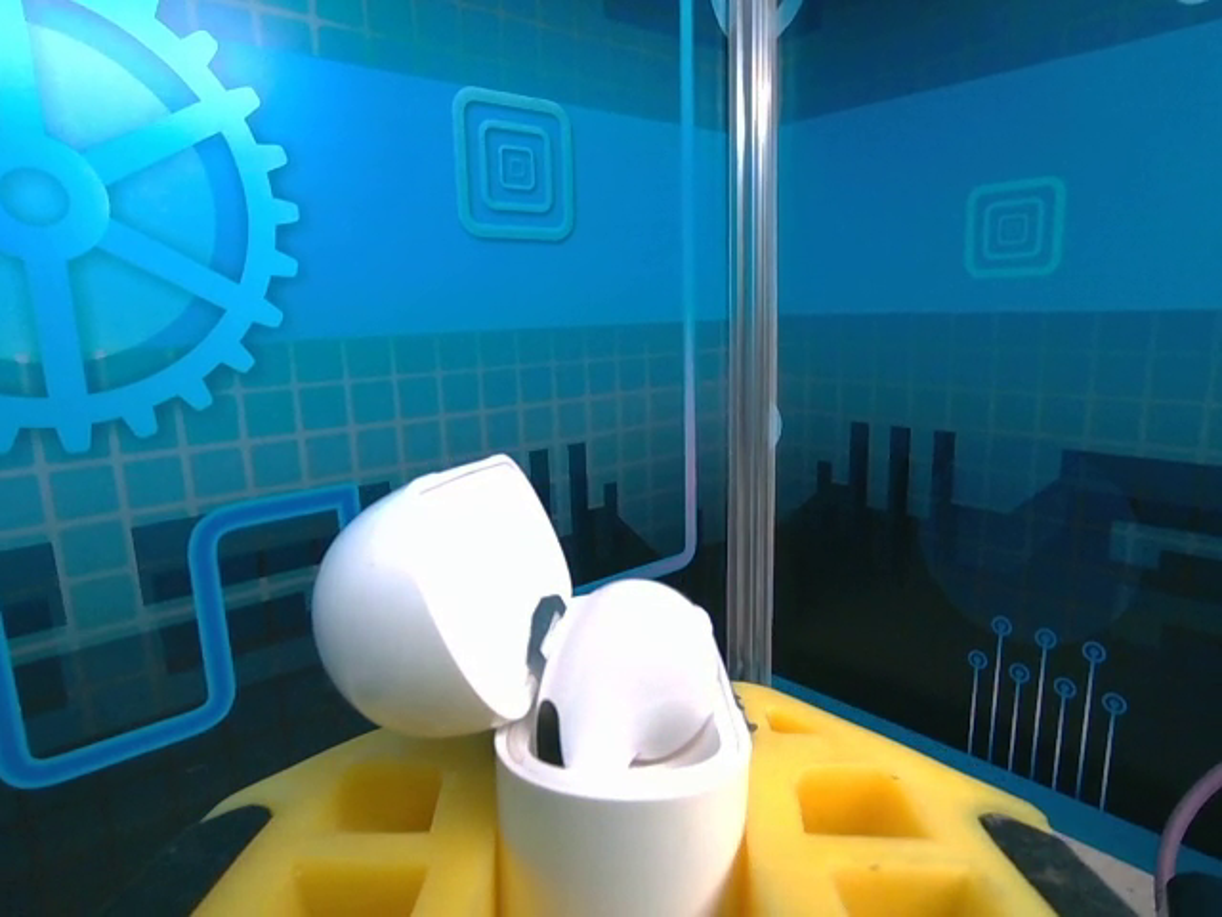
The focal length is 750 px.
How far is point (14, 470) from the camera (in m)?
0.425
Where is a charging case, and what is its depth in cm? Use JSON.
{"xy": [434, 583], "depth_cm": 5.3}
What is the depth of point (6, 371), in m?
0.418
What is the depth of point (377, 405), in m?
0.563
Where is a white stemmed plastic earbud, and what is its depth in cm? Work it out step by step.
Position in the image: (631, 682)
Opposite edges: (543, 677), (716, 677)
Span in the image = 716 - 543 = 173 px
Physical span: about 1.5 cm
Distance = focal length * physical span / span in the image = 750 * 1.5 / 173 = 6.5 cm
